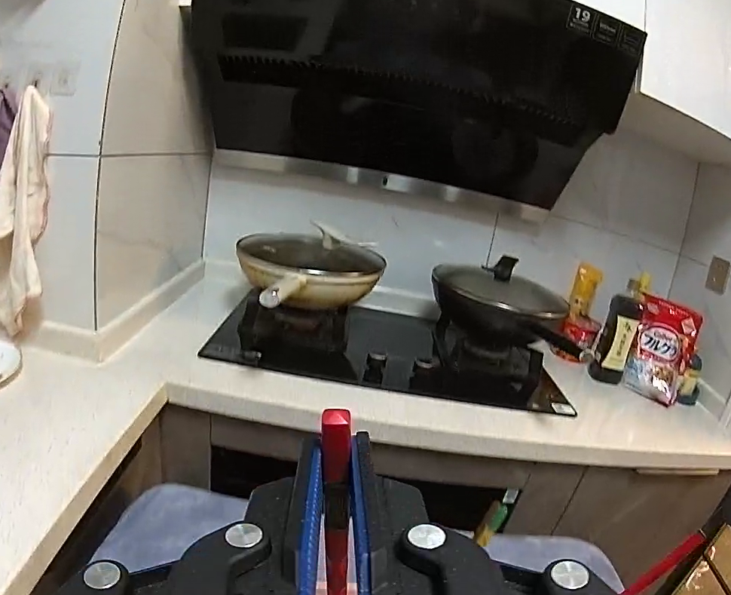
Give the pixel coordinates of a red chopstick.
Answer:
[336,590]

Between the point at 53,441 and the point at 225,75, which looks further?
the point at 225,75

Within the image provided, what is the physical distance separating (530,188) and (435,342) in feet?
1.495

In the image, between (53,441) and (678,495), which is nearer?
(53,441)

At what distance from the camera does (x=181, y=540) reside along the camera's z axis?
0.468m

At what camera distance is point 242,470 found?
779mm

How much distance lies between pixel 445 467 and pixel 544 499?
0.235 meters

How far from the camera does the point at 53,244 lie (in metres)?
0.648

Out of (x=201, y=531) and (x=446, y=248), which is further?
(x=446, y=248)

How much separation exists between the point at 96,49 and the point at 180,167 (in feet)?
1.335

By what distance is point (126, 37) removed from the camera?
58.6cm

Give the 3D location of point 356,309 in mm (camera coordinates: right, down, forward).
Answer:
(-22, 31, 1206)

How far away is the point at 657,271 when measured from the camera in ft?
4.119

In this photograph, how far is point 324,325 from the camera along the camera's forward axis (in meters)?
1.008

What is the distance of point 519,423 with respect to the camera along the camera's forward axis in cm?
79.4

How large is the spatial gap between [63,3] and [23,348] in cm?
62.0

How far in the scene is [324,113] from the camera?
3.289ft

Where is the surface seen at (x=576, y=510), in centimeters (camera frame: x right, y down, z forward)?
(44.1, 42.7, 80.8)
